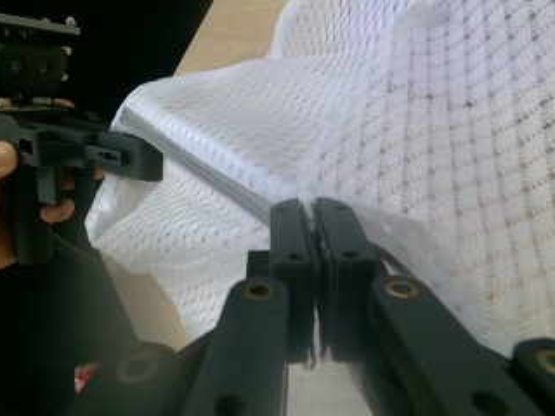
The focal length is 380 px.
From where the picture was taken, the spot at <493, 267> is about 4.0 inches away.
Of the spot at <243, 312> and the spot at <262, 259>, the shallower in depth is the spot at <243, 312>.
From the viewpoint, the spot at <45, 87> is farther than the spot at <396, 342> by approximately 6.0 inches.
